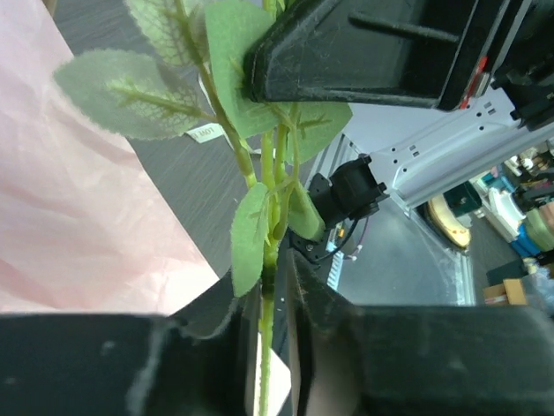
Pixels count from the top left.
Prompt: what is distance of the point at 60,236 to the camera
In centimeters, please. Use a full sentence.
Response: The distance between the lens and the point at 60,236 is 28.9 cm.

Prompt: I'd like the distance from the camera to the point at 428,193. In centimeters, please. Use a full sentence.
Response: The point at 428,193 has a depth from the camera of 87.7 cm.

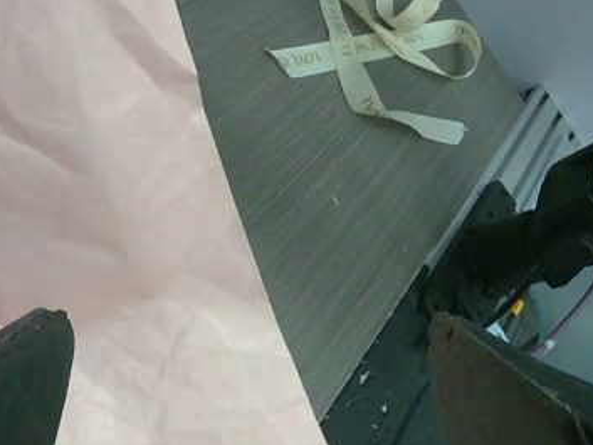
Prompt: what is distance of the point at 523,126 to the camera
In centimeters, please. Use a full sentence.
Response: The distance between the lens and the point at 523,126 is 75.8 cm.

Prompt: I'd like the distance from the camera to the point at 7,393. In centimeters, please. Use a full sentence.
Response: The point at 7,393 has a depth from the camera of 10.7 cm.

